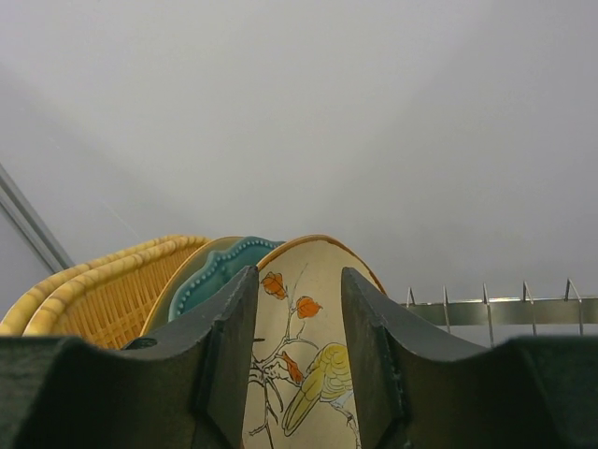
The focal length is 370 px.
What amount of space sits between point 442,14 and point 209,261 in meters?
0.304

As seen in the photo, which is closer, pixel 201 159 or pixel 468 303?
pixel 468 303

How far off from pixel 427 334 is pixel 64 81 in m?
0.561

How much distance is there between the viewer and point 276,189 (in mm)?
471

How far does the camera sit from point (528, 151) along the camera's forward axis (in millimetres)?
368

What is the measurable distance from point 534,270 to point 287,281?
0.361 meters

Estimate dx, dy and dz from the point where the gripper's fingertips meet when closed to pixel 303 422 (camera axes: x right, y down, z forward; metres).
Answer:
(0.002, 0.084, 0.046)

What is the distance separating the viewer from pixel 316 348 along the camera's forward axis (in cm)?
21.8

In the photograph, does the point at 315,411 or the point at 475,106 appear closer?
the point at 315,411

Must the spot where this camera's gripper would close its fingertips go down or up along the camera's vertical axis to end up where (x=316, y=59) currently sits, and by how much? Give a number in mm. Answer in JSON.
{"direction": "up", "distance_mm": 195}

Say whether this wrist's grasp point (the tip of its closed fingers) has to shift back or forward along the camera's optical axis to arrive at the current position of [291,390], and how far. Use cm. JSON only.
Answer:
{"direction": "forward", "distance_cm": 4.8}

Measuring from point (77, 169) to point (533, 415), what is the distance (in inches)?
25.10

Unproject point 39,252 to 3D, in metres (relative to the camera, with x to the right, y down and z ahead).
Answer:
(-0.461, 0.041, 0.635)

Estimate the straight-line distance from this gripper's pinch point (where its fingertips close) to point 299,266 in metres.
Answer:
0.071

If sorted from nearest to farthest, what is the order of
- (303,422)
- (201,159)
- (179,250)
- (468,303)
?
(303,422) < (179,250) < (468,303) < (201,159)

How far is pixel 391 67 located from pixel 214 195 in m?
0.277

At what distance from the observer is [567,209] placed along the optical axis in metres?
0.385

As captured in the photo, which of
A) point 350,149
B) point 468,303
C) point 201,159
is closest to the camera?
point 468,303

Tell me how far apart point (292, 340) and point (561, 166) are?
0.335 meters

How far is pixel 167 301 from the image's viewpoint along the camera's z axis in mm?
188

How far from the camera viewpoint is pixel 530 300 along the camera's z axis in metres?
0.290

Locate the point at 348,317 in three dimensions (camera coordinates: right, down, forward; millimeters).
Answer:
(17, 33, 134)

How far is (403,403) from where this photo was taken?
6.3cm

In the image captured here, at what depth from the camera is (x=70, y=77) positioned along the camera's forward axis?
0.467m

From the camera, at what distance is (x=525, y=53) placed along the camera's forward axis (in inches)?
12.91

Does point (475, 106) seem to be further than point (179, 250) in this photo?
Yes

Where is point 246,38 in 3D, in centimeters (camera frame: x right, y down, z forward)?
(-6.0, -20.1, 38.6)
